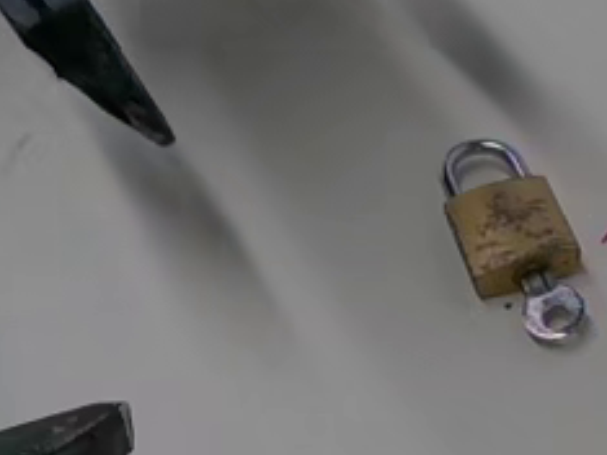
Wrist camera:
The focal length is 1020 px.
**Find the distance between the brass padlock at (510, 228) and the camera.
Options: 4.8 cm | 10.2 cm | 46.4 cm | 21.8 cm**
21.8 cm

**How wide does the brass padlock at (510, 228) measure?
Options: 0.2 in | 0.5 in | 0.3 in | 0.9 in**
0.9 in

